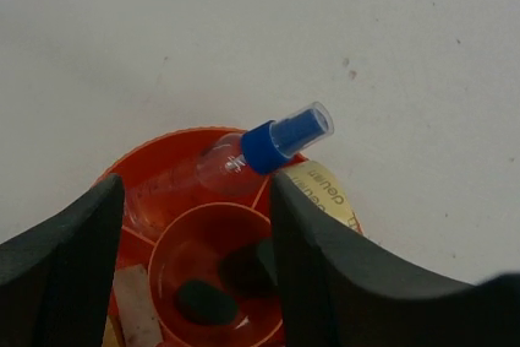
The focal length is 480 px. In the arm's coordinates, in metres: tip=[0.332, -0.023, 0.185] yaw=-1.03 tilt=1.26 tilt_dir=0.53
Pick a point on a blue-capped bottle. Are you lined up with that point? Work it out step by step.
Blue-capped bottle: at (233, 168)
Spot straight below the gripper: (188, 251)
Gap right in the picture ≈ 0.020 m
Gap up in the picture ≈ 0.038 m
Picture right, in the arm's axes = (cos(yaw), sin(yaw)) = (cos(-1.03), sin(-1.03)) = (0.515, -0.857)
Picture up, in the arm's axes = (-sin(yaw), cos(yaw)) = (0.857, 0.515)
Move = gap right × picture right + gap up × picture up = 0.020 × (0.515, -0.857) + 0.038 × (0.857, 0.515) = (0.043, 0.002) m
New position = tip + move = (0.332, -0.023) + (0.043, 0.002) = (0.375, -0.021) m
Length of the move = √(0.043² + 0.002²) = 0.043 m
Lined up (within 0.02 m)? 0.043 ≥ 0.02, so no
